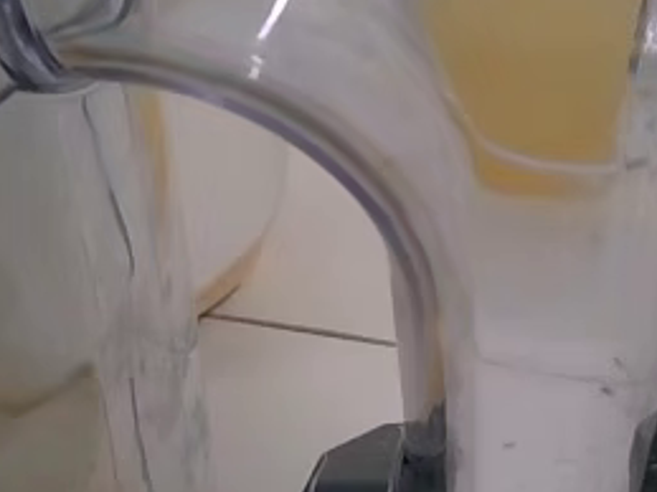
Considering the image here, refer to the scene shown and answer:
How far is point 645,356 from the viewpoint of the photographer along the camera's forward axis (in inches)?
3.19

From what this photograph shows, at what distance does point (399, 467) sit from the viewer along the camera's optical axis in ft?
0.27

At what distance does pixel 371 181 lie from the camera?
0.08 meters

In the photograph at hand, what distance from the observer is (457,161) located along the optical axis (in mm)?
76

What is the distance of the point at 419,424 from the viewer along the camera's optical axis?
0.09 metres

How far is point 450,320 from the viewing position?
3.14 inches

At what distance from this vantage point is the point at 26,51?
79mm

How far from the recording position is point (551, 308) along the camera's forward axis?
0.08 m

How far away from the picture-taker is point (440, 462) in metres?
0.09

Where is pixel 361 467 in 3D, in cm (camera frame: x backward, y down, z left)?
(-8.2, 1.8, -0.3)

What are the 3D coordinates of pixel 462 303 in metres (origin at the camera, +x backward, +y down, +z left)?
(-0.079, 0.005, -0.011)

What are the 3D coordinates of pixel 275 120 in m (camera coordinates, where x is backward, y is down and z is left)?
(-0.076, -0.009, 0.004)
